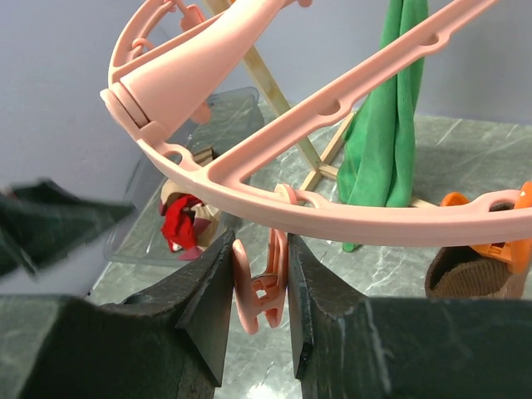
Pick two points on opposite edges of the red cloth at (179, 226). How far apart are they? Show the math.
Physical span ~ 10.0 cm
Edges: (177, 243), (183, 195)
Span in the image = sqrt((183 - 177)**2 + (243 - 195)**2) = 48 px
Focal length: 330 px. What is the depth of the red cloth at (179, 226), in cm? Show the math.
Distance from the camera = focal length * physical span / span in the image = 330 * 10.0 / 48 = 68.8 cm
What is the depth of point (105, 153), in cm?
77.8
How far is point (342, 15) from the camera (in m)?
0.52
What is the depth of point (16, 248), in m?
0.31
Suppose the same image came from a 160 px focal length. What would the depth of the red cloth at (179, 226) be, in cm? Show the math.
Distance from the camera = focal length * physical span / span in the image = 160 * 10.0 / 48 = 33.3 cm
